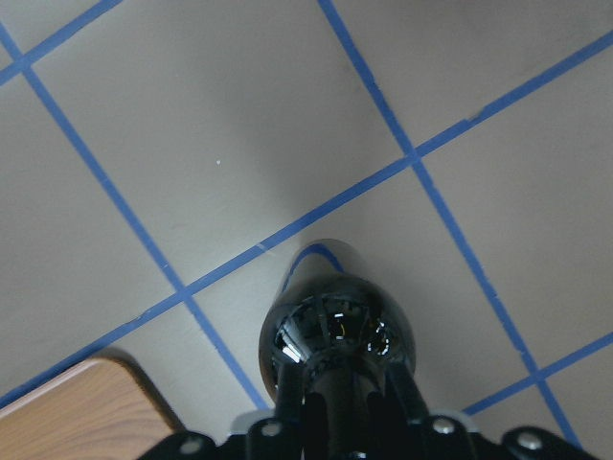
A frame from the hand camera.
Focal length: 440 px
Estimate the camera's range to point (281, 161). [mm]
386 millimetres
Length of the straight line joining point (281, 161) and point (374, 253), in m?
0.117 metres
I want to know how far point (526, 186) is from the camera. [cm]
38.6 centimetres
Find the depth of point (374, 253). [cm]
39.9 centimetres
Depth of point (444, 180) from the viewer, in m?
0.387 metres
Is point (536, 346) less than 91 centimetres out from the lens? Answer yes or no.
yes
